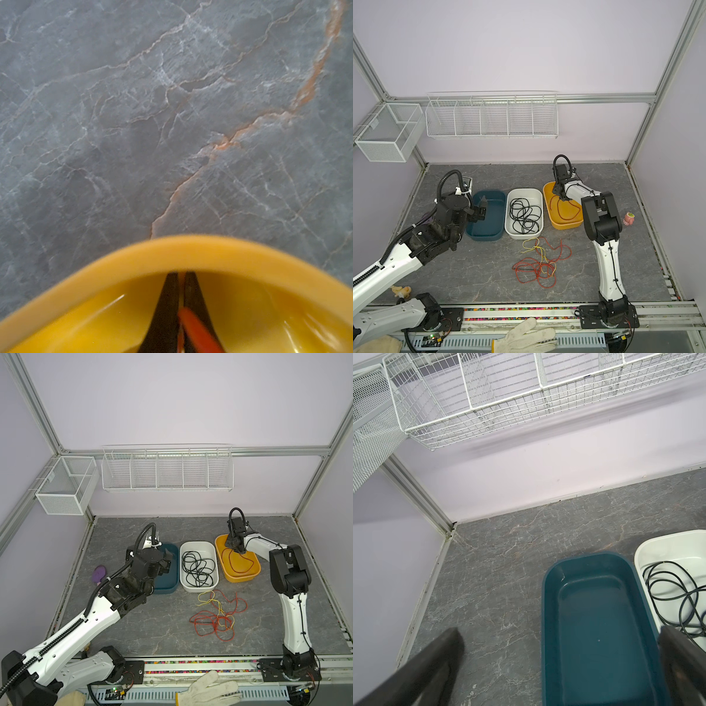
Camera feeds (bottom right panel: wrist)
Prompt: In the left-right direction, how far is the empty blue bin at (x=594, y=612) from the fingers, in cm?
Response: Probably 7.4cm to the right.

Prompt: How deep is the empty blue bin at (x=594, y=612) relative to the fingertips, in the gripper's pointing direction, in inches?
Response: 7.9in or so.

